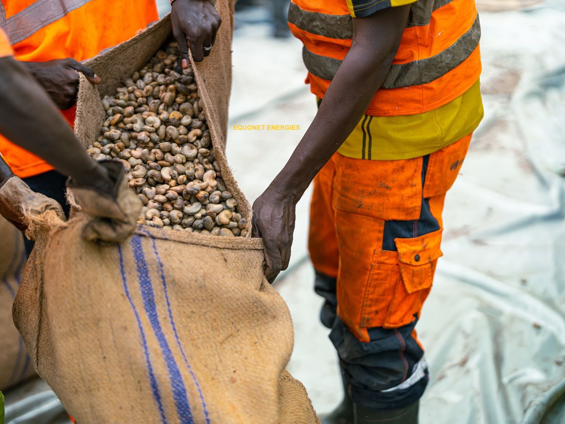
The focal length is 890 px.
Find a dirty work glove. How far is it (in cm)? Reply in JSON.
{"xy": [108, 207], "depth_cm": 178.2}
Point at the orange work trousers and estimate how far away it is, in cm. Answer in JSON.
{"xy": [379, 265], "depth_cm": 240.8}
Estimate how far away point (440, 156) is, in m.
2.343
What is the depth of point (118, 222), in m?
1.836
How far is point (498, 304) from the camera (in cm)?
321.1
